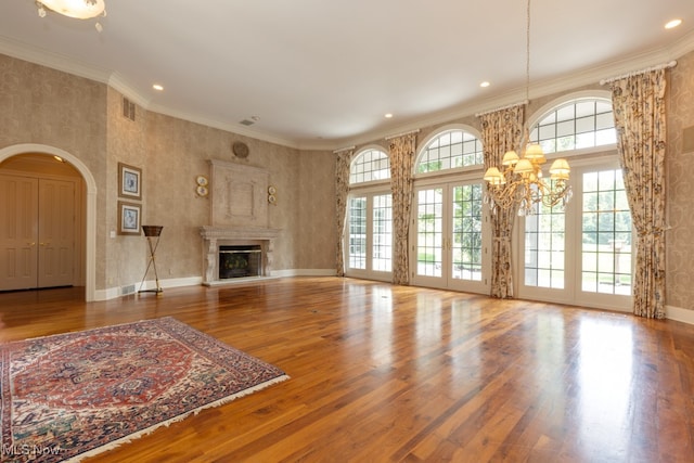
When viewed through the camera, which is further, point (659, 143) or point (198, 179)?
point (198, 179)

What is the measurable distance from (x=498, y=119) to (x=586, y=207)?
2251 mm

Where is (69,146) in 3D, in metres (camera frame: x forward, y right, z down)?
(5.28, -4.63, -1.41)

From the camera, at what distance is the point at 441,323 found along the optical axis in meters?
4.29

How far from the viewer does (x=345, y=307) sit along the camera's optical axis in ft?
17.2

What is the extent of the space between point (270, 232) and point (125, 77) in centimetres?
447

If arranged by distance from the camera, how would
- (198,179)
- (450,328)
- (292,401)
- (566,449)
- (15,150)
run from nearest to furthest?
(566,449) < (292,401) < (450,328) < (15,150) < (198,179)

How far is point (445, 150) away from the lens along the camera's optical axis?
23.8 ft

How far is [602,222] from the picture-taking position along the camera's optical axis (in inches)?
205

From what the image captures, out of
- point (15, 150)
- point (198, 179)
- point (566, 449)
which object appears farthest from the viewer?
point (198, 179)

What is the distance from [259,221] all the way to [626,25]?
7.88 m

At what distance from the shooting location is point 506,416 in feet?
6.83

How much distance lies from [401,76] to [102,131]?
5.35 metres

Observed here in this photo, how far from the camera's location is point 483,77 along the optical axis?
216 inches

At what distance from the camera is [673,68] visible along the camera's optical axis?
4578mm

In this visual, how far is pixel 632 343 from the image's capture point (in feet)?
11.6

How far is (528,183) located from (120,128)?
6.93 m

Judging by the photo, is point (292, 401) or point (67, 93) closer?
point (292, 401)

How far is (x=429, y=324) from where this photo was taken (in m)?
4.23

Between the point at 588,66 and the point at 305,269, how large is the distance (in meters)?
7.80

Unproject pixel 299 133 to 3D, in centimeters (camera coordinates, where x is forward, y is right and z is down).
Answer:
(870, -130, -268)

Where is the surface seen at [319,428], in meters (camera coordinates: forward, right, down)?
(1.94, -0.17, 1.21)

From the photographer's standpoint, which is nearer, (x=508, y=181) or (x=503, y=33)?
(x=503, y=33)
